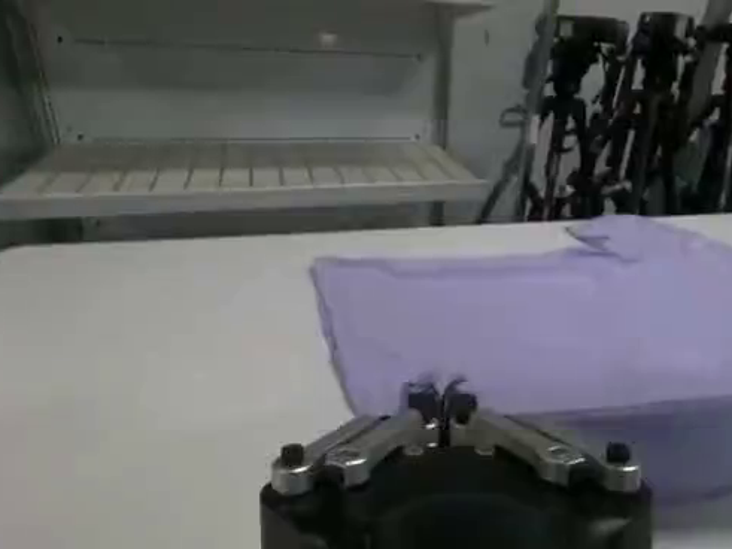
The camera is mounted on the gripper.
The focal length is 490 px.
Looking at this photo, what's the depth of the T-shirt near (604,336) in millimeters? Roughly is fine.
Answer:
I'd say 398 millimeters.
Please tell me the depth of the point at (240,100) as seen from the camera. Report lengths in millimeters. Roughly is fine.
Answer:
The point at (240,100) sits about 1199 millimeters away.
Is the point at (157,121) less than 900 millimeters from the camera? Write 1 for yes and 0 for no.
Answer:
0
